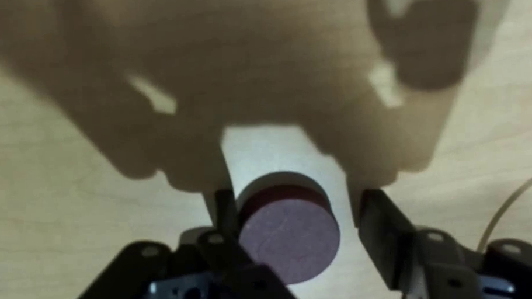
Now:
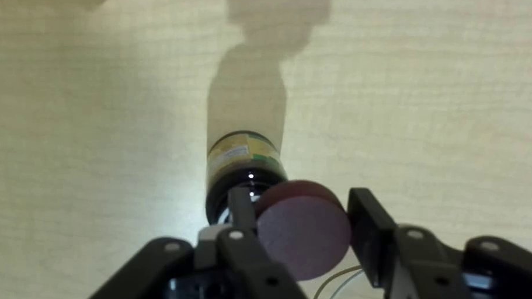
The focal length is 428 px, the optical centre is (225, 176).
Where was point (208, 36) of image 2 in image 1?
out of view
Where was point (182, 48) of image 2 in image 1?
out of view
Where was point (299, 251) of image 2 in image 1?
moved
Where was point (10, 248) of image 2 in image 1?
[14, 167]
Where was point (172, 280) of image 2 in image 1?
on the gripper
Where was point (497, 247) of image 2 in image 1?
on the gripper
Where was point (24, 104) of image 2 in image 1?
out of view
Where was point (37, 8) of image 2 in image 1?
out of view
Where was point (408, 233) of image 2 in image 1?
on the gripper
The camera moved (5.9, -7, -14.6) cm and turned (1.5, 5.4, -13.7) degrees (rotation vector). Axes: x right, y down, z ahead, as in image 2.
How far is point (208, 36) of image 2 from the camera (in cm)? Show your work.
Match in image 1: out of view, so can't triangulate
Depth by eye ≈ 24.8 cm
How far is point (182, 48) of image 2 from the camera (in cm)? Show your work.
Match in image 1: out of view, so can't triangulate
Depth by eye ≈ 25.0 cm
